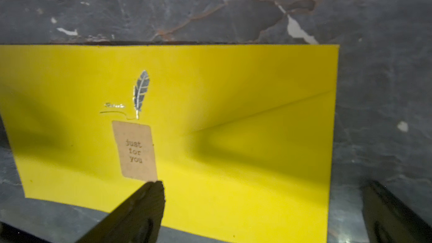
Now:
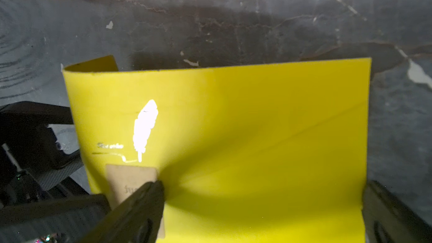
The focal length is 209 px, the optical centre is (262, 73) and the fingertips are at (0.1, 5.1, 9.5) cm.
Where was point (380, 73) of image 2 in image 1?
[264, 31]
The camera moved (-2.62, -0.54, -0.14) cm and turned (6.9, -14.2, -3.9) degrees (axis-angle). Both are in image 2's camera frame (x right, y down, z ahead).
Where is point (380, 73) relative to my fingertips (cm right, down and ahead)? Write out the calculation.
Match in image 1: (264, 31)
Lens distortion: small
With the camera's turn undone = (264, 31) rotated by (-6.9, 14.2, 3.9) degrees = (319, 58)
Parallax in x = 319 − 380 = -61 px
Pixels from centre = 319 − 262 = 57 px
Depth = (focal length × move right − pixels from centre × move ahead) / parallax = (209 × (-2.62) − 57 × (-0.14)) / (-61) = (-547.58 − (-7.98)) / (-61) = -539.6 / (-61) = 8.8 cm
Right of the camera = (x − centre x) × depth / focal length = (380 − 262) × 8.8 / 209 = 5.0 cm
Down from the camera = (y − centre y) × depth / focal length = (73 − 73) × 8.8 / 209 = 0.0 cm
Offset = (right, down, depth) − fingertips = (5.0, 0.0, 8.8) − (0.1, 5.1, 9.5) = (4.9, -5.1, -0.7) cm
Is that point where the fingertips would close? no
